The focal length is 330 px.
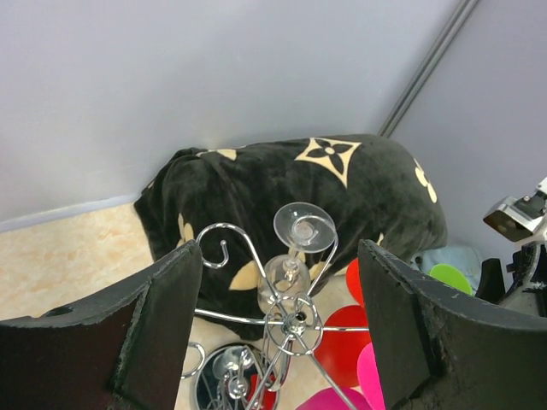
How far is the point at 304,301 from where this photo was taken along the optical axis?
0.33 meters

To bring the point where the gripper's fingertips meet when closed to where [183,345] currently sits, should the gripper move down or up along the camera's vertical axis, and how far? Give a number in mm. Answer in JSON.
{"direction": "down", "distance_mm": 32}

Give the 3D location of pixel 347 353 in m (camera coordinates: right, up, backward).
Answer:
(0.081, -0.173, -0.388)

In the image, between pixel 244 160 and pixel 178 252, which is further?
pixel 244 160

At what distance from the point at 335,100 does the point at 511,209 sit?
1.913ft

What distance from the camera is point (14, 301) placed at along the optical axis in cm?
54.7

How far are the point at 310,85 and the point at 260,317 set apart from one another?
0.51 m

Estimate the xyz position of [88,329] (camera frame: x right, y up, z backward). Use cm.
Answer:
(-3.6, -2.4, -6.3)

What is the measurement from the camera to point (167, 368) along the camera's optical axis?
10.6 centimetres

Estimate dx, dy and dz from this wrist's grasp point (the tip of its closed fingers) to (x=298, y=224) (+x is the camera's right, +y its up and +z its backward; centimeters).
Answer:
(2.2, -0.2, -22.1)

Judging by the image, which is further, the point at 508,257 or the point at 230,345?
the point at 508,257

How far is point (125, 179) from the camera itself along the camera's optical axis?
69.4cm

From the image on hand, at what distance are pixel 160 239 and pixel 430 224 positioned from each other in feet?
1.89

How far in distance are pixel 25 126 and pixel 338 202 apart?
0.52 meters

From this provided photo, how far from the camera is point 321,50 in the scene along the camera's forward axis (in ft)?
2.26

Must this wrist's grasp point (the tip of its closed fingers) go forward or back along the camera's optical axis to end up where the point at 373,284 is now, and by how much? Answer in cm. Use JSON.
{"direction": "back", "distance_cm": 2.5}

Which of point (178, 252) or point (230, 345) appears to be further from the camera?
point (230, 345)

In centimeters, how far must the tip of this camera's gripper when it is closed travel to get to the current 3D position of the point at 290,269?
28.5

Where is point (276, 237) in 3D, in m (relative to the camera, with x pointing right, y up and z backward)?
(-0.002, -0.054, -0.555)

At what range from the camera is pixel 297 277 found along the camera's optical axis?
43.0 cm

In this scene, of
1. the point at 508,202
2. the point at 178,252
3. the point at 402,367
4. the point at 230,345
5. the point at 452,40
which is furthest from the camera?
the point at 452,40

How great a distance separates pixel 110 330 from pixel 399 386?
81 mm

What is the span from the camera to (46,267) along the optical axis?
1.944 ft

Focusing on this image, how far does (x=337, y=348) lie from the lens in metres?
0.40

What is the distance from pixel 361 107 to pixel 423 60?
196 millimetres

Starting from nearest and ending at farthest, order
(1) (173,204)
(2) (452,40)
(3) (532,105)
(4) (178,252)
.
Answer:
(4) (178,252) → (1) (173,204) → (3) (532,105) → (2) (452,40)

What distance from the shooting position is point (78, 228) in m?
0.65
